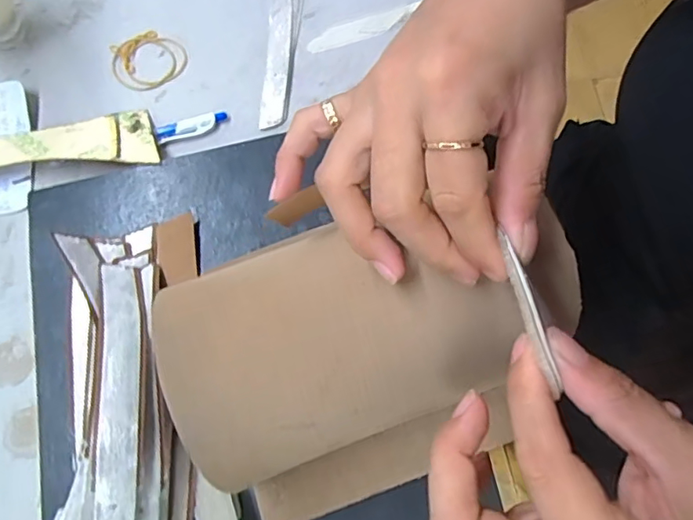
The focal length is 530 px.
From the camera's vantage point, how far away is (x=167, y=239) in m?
0.357

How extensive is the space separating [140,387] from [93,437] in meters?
0.033

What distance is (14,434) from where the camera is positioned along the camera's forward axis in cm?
35.9

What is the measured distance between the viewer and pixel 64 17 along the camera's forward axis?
1.432 feet

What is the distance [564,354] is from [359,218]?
8.8cm

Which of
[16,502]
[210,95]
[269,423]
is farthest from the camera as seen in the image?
[210,95]

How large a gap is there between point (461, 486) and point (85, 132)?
0.362 meters

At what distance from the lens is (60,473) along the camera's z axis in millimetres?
330

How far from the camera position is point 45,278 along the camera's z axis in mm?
364

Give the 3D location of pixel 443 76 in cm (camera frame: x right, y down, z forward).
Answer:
(3.1, -5.9, 16.5)

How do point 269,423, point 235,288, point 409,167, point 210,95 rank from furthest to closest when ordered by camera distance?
point 210,95
point 235,288
point 269,423
point 409,167

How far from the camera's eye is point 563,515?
0.507 feet

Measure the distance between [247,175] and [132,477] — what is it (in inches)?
7.86

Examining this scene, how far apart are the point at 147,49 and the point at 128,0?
5.1cm

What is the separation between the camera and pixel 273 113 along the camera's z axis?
40.8cm

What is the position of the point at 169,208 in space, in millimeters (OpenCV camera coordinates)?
(-122, -37, 371)

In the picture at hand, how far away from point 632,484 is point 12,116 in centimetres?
45.5

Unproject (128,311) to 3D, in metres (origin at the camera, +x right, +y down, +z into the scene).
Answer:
(-0.128, 0.030, 0.319)

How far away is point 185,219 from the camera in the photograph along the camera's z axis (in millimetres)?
363

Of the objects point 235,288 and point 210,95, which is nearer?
point 235,288

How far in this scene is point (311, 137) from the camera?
223mm

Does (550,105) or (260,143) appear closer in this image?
(550,105)

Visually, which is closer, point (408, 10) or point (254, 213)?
point (254, 213)
